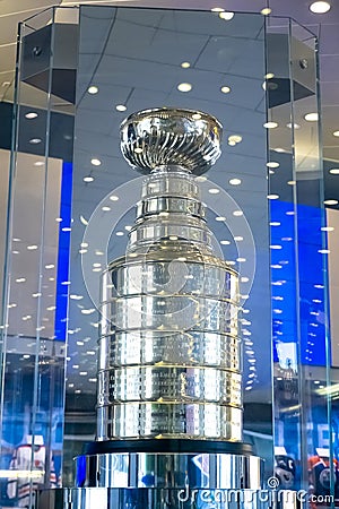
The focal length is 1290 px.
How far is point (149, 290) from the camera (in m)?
3.55
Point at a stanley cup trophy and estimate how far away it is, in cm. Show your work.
Pixel: (168, 335)
Edge pixels: (162, 508), (172, 111)
Apparent size = √((172 − 162)² + (508 − 111)²) = 397 px
Physical size ≈ 108.0 cm
Depth = focal length × physical size ÷ apparent size = 1290 × 108.0 ÷ 397 = 350.9 cm
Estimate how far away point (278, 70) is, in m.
4.35
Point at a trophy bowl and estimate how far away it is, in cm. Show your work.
Pixel: (171, 139)
Edge pixels: (121, 138), (219, 140)
Apparent size = √((219 − 121)² + (140 − 138)²) = 98 px
Physical size ≈ 28.2 cm
Depth = focal length × physical size ÷ apparent size = 1290 × 28.2 ÷ 98 = 371.2 cm
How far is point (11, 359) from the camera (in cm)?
406.9
